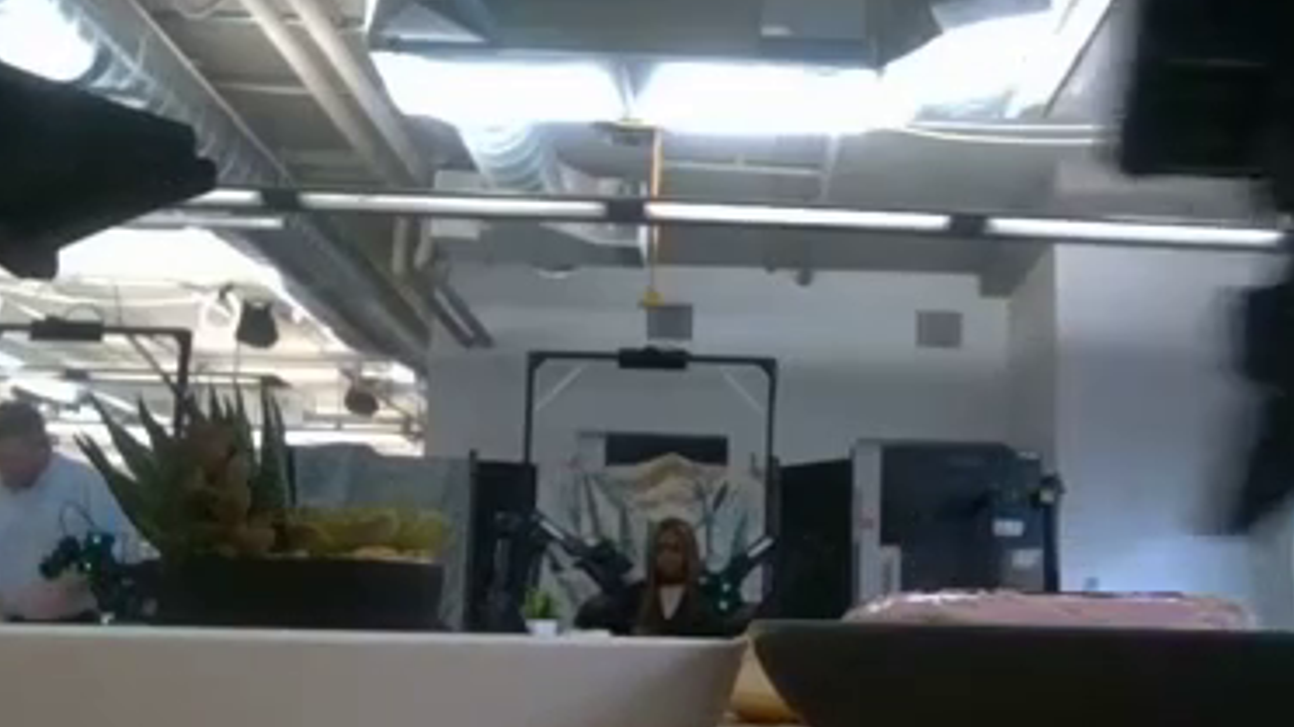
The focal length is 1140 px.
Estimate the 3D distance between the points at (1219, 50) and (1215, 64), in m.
0.006
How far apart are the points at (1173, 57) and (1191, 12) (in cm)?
1.1
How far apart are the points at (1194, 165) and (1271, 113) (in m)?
0.026
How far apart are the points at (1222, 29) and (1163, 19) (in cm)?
1.4
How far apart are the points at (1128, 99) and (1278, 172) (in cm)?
4.9
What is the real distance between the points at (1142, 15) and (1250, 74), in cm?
3.1
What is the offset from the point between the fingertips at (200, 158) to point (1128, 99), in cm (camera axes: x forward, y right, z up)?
-11.2, 29.5, -2.1
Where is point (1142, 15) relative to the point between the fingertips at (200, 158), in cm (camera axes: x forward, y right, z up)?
-12.1, 29.5, -0.3
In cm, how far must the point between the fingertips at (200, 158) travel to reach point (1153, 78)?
32.2
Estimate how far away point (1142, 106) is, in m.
0.296
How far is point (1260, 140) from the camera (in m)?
0.299
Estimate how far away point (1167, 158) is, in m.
0.312
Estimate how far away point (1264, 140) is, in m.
0.298
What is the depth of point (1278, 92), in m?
0.282
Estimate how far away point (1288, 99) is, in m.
0.283
